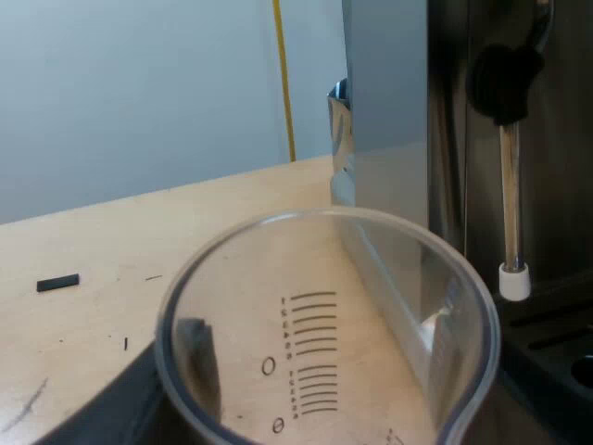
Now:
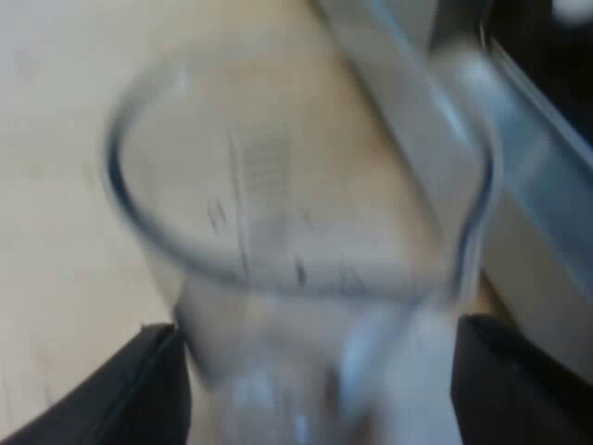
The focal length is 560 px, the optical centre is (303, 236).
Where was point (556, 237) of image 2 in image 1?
out of view
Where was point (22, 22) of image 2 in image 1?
[157, 304]
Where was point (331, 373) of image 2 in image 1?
out of view
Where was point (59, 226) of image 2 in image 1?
out of view
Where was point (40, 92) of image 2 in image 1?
hidden
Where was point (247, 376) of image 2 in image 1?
out of view
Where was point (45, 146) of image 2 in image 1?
hidden
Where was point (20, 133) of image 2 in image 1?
hidden
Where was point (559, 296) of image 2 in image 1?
out of view
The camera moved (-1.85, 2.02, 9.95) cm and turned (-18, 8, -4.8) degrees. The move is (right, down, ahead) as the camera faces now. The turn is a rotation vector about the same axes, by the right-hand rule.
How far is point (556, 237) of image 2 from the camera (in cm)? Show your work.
Match in image 1: out of view, so can't triangulate
Depth by eye: about 14.7 cm
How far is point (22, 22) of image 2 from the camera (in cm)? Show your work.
Match in image 1: (157, 304)
Lens distortion: small
Without the rotation = (157, 304) rotated by (18, -8, 4.8) degrees = (68, 108)
Parallax in y = 108 - 22 = 86 px
Pixels from centre = 108 - 236 = -128 px
Depth = (focal length * move down - pixels from centre * move ahead) / parallax = (560 * 2.02 - (-128) * 9.95) / 86 = (1131.2 - (-1273.6)) / 86 = 2404.8 / 86 = 28.0 cm
